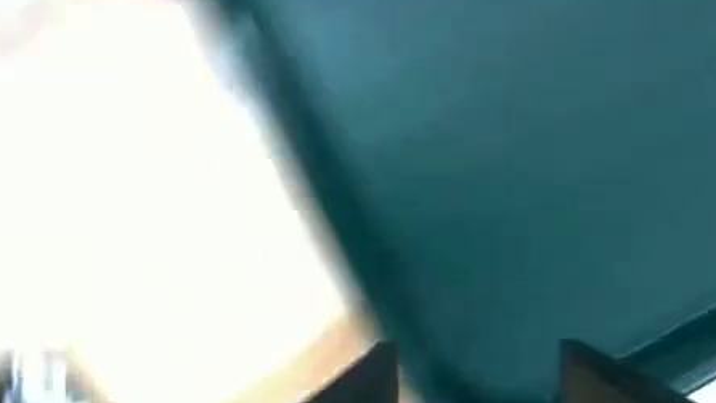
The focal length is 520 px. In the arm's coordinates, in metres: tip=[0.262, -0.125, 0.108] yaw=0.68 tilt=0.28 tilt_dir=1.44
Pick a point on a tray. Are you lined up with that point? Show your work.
Tray: pixel (443, 400)
Spot straight below the gripper: (400, 277)
Gap right in the image: about 0.017 m
Gap up in the image: about -0.052 m
Image right, in the arm's axes = (cos(yaw), sin(yaw)) = (cos(0.68), sin(0.68)) = (0.778, 0.629)
Image up, in the arm's axes = (-sin(yaw), cos(yaw)) = (-0.629, 0.778)
Move = gap right * image right + gap up * image up = 0.017 * (0.778, 0.629) + (-0.052) * (-0.629, 0.778) = (0.046, -0.030) m
Target = tip + move = (0.262, -0.125) + (0.046, -0.030) = (0.308, -0.155) m
Distance to move = sqrt(0.046^2 + (-0.030)^2) = 0.055 m
Lined up (within 0.02 m)? 0.055 >= 0.02, so no
